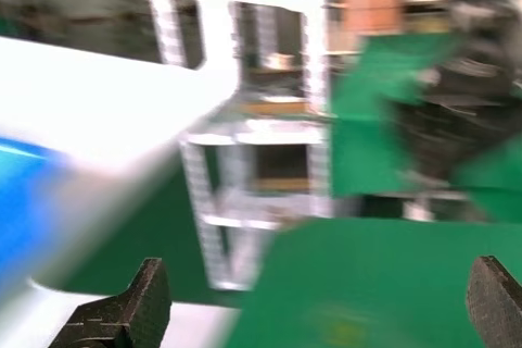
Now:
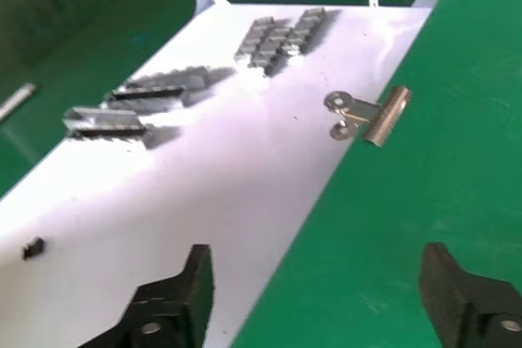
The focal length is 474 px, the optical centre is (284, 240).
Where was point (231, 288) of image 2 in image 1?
out of view
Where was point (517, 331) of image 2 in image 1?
on the gripper
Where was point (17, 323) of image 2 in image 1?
out of view
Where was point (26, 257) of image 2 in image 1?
out of view
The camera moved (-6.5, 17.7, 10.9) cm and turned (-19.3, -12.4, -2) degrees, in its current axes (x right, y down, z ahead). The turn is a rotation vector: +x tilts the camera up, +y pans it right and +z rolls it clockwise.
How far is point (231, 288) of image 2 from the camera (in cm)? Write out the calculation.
In image 1: out of view, so can't triangulate
Depth ~ 46.5 cm
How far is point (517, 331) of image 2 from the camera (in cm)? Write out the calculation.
In image 1: it moves with the camera, so can't triangulate
Depth ~ 11.3 cm
